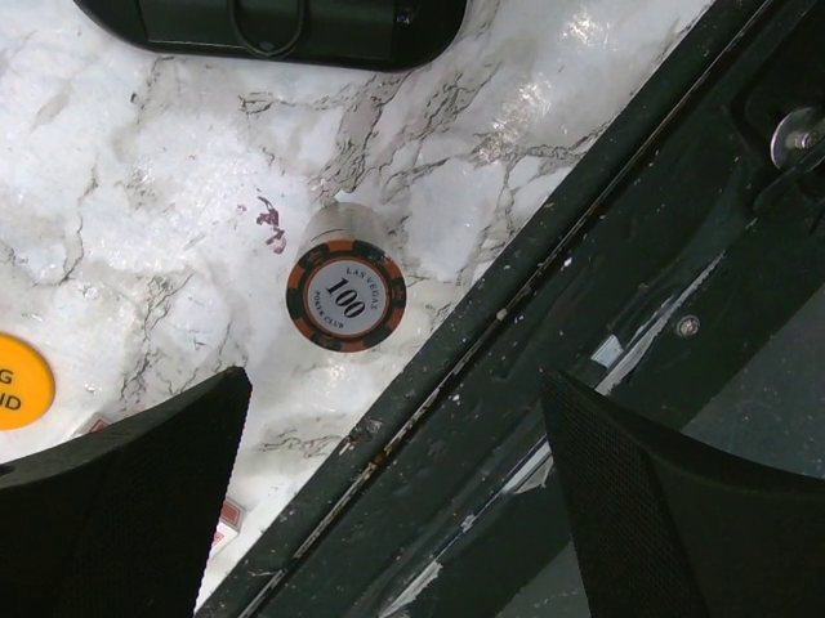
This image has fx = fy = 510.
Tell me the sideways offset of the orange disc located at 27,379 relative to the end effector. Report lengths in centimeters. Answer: left by 17 cm
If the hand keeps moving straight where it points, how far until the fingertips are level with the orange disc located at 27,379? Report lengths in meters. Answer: 0.04 m
